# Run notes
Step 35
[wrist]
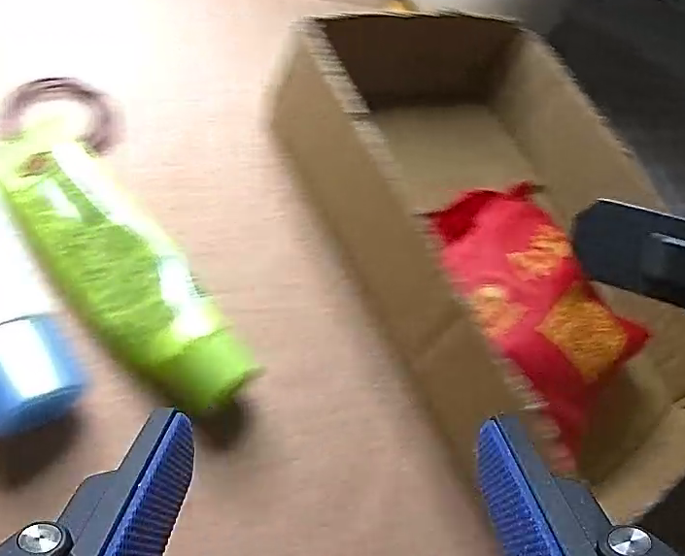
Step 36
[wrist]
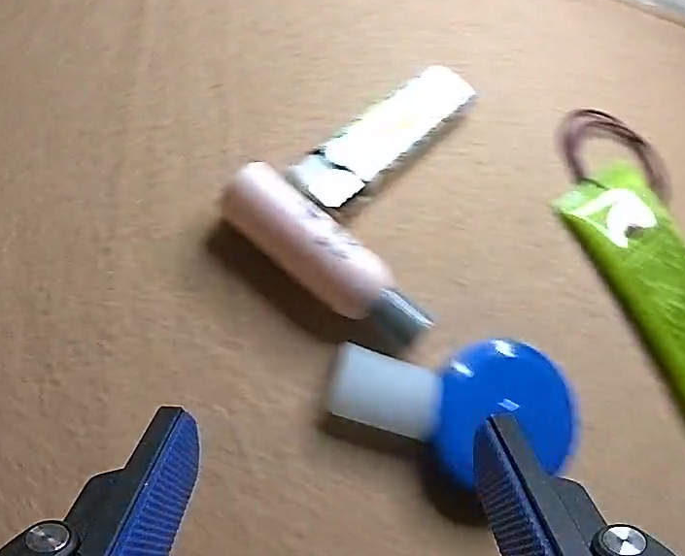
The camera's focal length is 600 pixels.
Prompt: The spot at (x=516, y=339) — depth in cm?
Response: ~19.6cm

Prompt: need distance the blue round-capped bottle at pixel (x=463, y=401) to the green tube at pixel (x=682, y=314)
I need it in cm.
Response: ~10.4cm

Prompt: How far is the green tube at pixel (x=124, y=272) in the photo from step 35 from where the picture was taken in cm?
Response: ~22.4cm

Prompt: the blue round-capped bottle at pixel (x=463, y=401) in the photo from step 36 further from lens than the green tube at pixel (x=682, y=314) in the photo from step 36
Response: Nope

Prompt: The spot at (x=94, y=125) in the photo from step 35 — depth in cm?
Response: ~26.5cm

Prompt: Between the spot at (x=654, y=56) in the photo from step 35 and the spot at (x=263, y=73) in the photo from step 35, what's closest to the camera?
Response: The spot at (x=263, y=73) in the photo from step 35

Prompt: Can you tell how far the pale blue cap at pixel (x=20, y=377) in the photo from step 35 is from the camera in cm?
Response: ~17.5cm

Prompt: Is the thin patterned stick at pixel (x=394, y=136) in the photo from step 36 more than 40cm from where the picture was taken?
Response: Nope

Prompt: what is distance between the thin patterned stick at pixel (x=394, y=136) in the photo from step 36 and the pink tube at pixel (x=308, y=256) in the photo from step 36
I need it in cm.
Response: ~6.1cm

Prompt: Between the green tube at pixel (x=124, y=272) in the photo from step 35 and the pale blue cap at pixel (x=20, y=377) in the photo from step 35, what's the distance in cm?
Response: ~6.3cm

